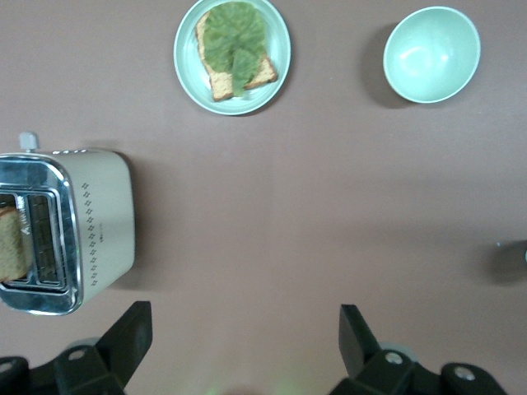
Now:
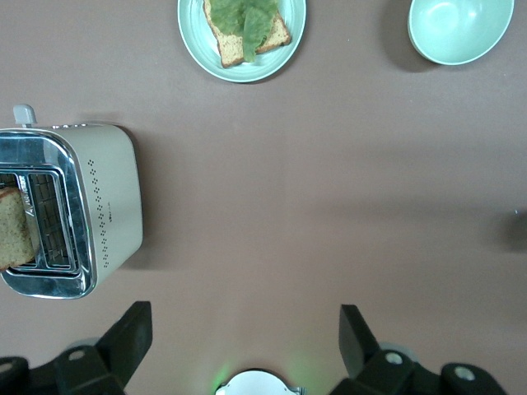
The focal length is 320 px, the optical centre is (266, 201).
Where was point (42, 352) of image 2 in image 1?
hidden
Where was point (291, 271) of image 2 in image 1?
[276, 297]
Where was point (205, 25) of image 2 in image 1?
[199, 63]
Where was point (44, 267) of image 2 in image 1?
[35, 283]
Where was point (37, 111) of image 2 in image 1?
[41, 138]
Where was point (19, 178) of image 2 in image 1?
[18, 198]
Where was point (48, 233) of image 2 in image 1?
[41, 250]
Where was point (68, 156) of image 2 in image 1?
[64, 179]
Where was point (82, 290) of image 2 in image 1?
[69, 307]
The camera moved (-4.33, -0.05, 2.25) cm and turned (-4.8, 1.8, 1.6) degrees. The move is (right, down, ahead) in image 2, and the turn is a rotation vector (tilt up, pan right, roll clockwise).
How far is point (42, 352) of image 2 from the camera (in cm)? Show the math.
Match in image 1: hidden, so can't triangulate
Estimated depth: about 73.5 cm
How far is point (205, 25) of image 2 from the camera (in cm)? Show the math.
Match in image 1: (199, 63)
Lens distortion: small
With the camera's turn undone = (199, 63) rotated by (4.8, -1.8, -1.6) degrees = (181, 31)
Shift in x = 181 - 205 = -24 px
Pixels from centre = 181 - 266 = -85 px
Depth = (focal length * move right - pixels from centre * move ahead) / shift = (320 * (-4.33) - (-85) * 2.25) / (-24) = (-1385.6 - (-191.25)) / (-24) = -1194.35 / (-24) = 49.8 cm
